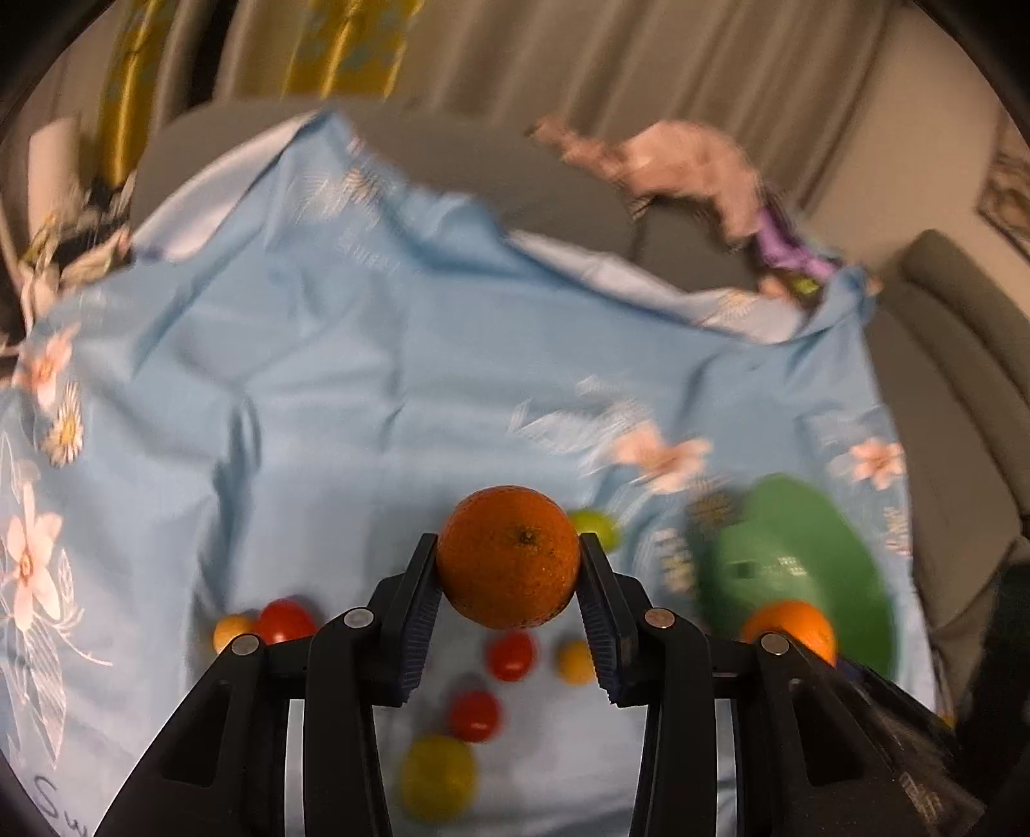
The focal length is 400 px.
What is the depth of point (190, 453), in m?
0.173
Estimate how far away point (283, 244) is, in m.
0.342
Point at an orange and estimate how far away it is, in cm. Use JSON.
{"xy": [510, 556], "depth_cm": 9.6}
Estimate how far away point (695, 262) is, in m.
0.544
